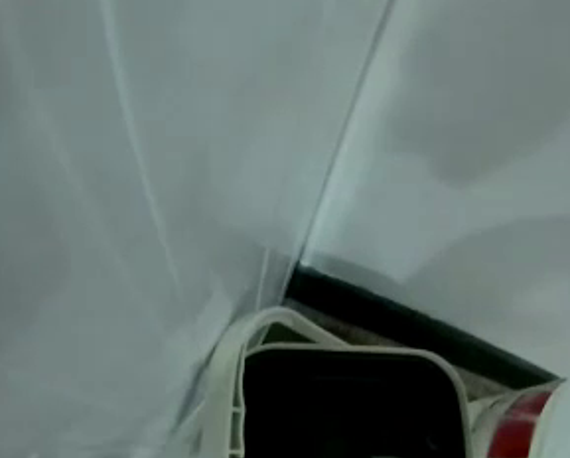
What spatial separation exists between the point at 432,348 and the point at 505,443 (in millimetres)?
217

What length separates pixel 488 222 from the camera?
0.840 ft

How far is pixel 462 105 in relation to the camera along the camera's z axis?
205 millimetres

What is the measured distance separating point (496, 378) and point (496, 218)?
13.21 inches

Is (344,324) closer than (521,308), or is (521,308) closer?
(521,308)

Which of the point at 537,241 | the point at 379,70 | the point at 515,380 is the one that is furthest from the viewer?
the point at 515,380

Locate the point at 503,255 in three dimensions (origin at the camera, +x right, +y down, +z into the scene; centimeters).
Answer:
(22.7, 1.6, 26.9)

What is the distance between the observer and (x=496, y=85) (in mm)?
185

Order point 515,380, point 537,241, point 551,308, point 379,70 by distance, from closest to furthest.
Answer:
1. point 379,70
2. point 537,241
3. point 551,308
4. point 515,380

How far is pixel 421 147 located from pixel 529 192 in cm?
10.3

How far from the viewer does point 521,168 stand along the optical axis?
0.693ft

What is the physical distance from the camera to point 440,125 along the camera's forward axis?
222mm

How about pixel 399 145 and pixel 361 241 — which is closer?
pixel 399 145

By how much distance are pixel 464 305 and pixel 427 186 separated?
0.184m

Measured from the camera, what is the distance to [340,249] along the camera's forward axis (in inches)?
14.30

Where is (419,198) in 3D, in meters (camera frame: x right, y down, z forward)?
(0.125, -0.033, 0.273)

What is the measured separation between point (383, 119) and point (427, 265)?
176mm

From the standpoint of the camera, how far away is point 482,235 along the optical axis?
0.878ft

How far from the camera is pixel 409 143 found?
24.3 cm

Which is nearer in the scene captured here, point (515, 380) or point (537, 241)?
point (537, 241)

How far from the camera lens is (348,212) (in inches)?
12.58

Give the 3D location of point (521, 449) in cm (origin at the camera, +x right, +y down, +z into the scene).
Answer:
(21.8, 18.4, 17.4)

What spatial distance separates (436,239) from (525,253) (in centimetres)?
9.4
